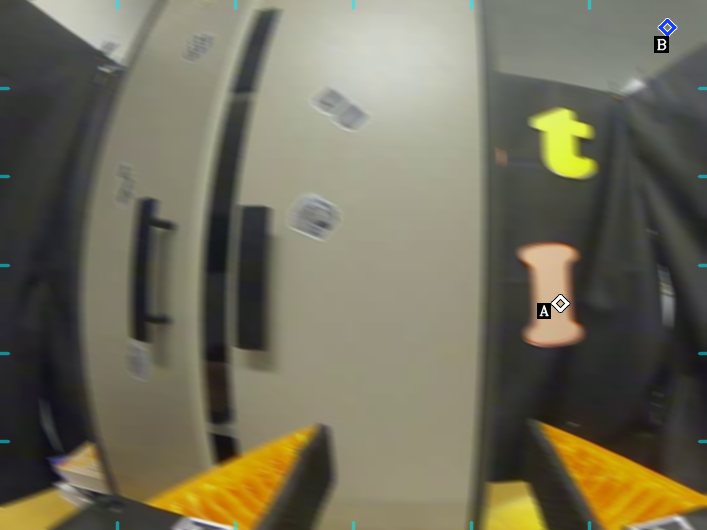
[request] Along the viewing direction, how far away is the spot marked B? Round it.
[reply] 35 in.
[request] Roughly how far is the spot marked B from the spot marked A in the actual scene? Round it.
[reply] 48 in.
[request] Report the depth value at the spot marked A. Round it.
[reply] 40 in.
